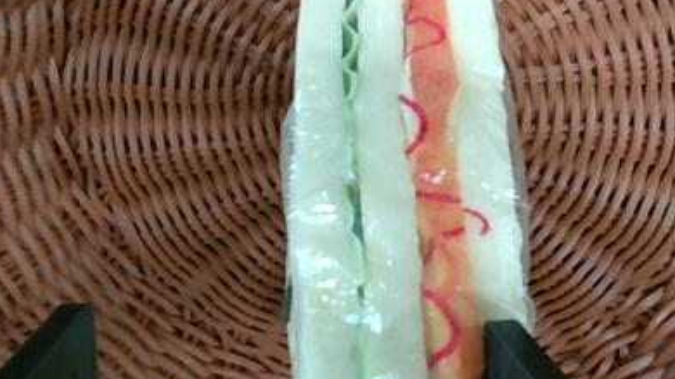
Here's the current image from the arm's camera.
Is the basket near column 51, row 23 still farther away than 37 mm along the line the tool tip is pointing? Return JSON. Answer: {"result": true}
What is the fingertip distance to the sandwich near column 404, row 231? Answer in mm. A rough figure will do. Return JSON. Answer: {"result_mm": 41}
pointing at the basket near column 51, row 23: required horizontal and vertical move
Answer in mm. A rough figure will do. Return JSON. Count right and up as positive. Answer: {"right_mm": -84, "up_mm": 68}
